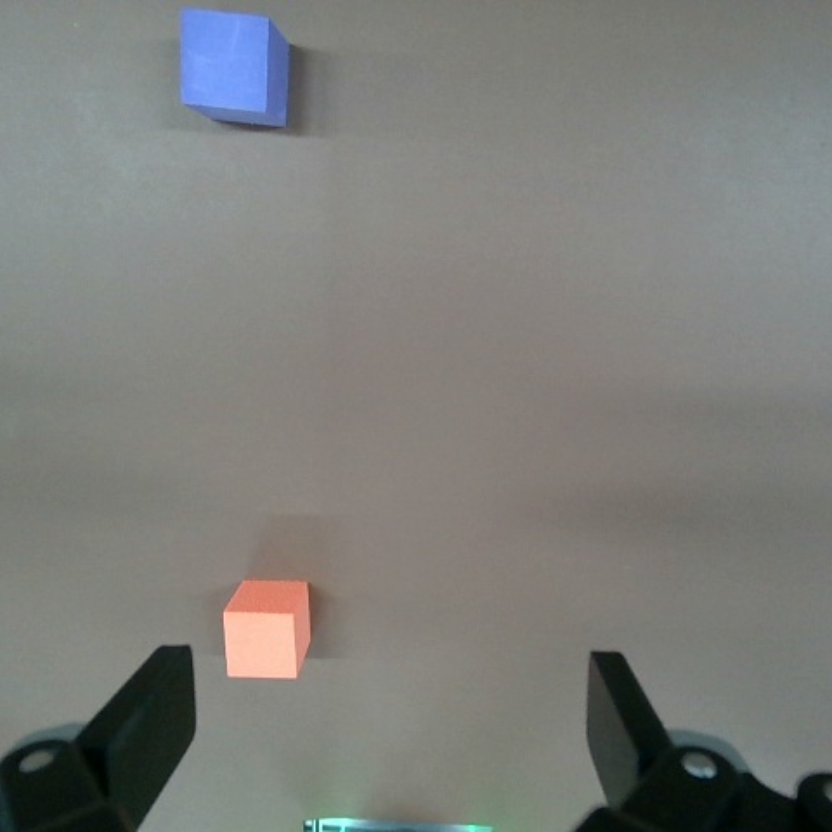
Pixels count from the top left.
Query: Reading the photo row by row from the top, which of the purple block at pixel (234, 68) or the orange block at pixel (264, 630) would you reach first?
Result: the purple block
Query: In the camera's view, shifting the gripper which way, left or right, would narrow the sideways gap to the purple block at pixel (234, 68)?
Result: left
